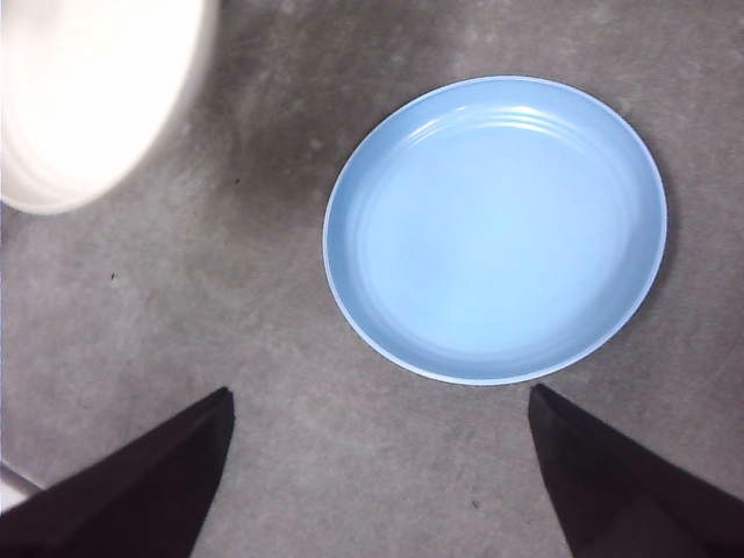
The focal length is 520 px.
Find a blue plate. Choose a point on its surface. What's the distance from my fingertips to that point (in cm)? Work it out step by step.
Where the fingertips would meet: pixel (385, 403), depth ~ 12.3 cm
Blue plate: pixel (494, 231), depth ~ 32.6 cm
Forward = object depth - fingertip depth = 32.6 - 12.3 = 20.3 cm
Right of the fingertips ~ 7.0 cm
Down from the fingertips ~ -5.8 cm
Distance = sqrt(forward**2 + right**2 + down**2) = sqrt(20.3**2 + 7.0**2 + (-5.8)**2) = 22.2 cm
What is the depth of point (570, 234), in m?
0.31
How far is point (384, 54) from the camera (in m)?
0.41
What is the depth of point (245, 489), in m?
0.32
